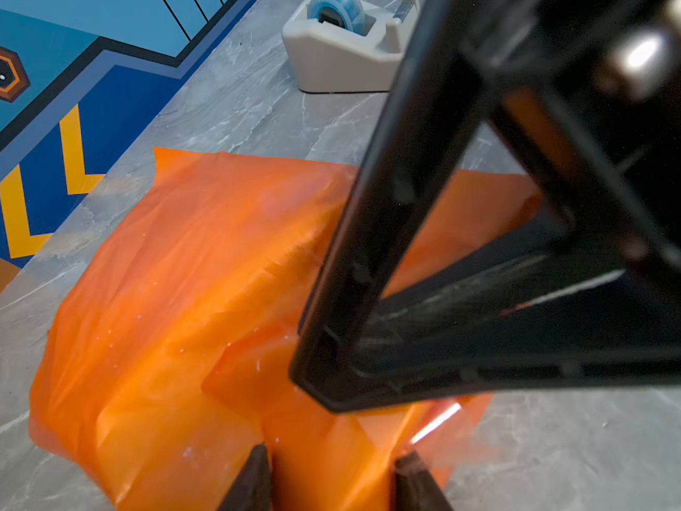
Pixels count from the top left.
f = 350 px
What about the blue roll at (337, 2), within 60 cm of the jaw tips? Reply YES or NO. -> YES
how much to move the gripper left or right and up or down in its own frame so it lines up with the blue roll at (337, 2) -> right 0.6 cm, then up 14.0 cm
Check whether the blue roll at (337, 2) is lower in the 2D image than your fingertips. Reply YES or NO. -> NO
